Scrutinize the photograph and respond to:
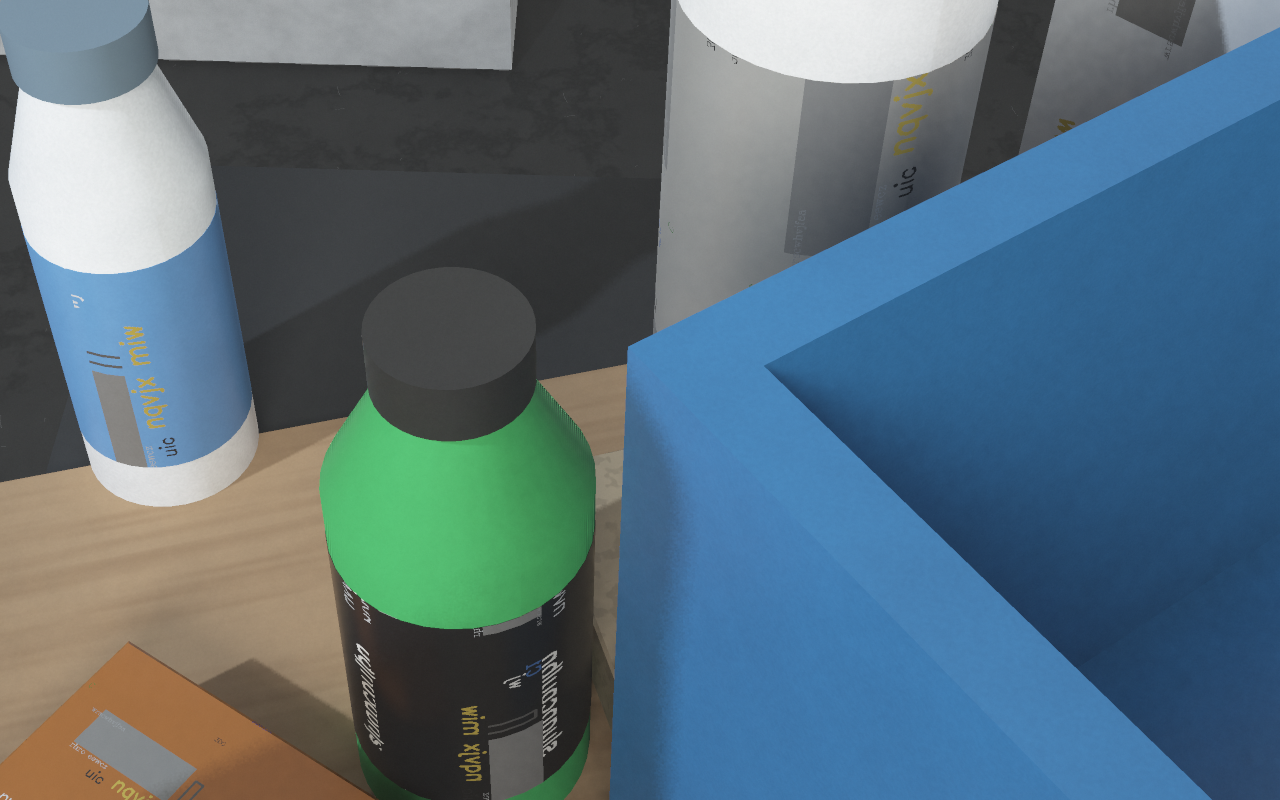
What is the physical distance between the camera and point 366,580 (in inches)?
13.11

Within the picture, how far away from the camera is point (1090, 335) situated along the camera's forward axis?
0.31m

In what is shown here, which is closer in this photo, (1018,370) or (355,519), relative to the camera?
(1018,370)

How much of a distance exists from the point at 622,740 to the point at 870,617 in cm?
10.7

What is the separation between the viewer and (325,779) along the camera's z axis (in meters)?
0.37

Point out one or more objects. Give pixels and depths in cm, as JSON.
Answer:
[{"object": "bottle", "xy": [127, 251], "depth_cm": 39.0}]

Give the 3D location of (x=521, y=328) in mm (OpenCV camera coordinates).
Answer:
(-20, -12, 314)

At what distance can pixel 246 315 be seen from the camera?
502mm

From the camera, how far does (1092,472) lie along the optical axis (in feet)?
1.16

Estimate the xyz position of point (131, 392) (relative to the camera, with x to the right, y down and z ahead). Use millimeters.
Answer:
(-118, -2, 421)

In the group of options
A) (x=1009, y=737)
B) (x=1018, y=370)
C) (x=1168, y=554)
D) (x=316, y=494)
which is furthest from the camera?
(x=316, y=494)

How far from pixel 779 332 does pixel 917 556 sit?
43 mm

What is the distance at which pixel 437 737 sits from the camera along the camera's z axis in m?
0.36

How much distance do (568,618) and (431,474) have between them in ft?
0.16

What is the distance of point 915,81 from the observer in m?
0.37

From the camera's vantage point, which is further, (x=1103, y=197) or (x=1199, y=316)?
(x=1199, y=316)

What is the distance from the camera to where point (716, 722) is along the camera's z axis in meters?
0.29

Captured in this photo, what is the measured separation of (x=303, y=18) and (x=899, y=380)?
1.46 meters
